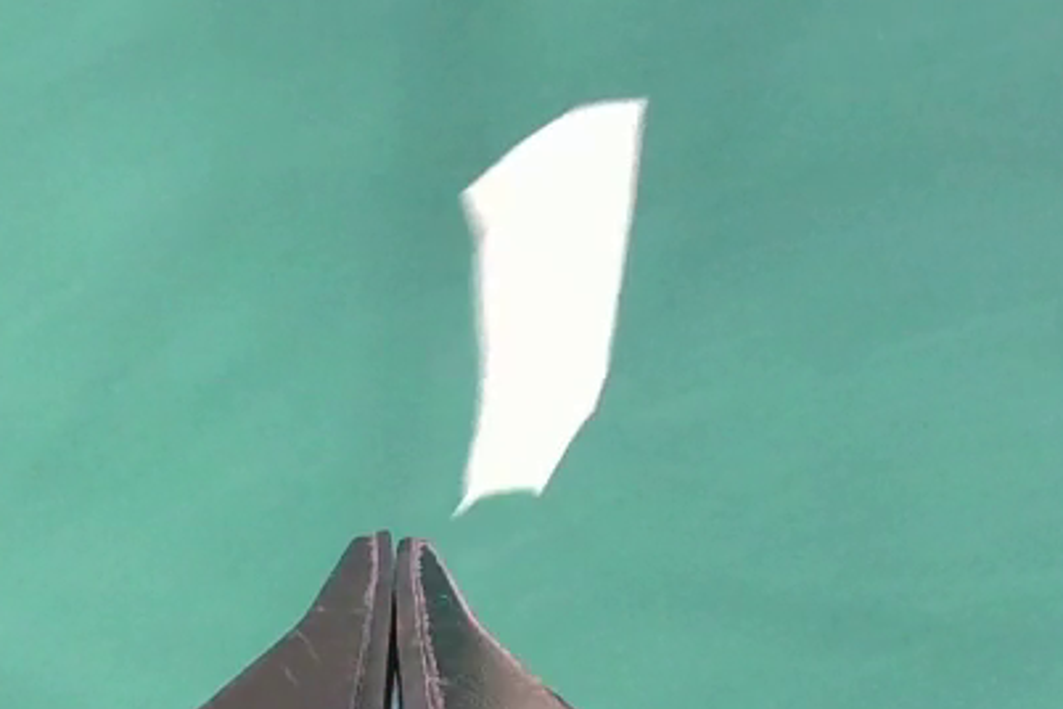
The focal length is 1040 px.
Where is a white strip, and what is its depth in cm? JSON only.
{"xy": [551, 210], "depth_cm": 25.7}
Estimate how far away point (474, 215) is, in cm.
26.1
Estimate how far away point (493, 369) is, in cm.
27.9
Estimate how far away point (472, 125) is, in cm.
25.1
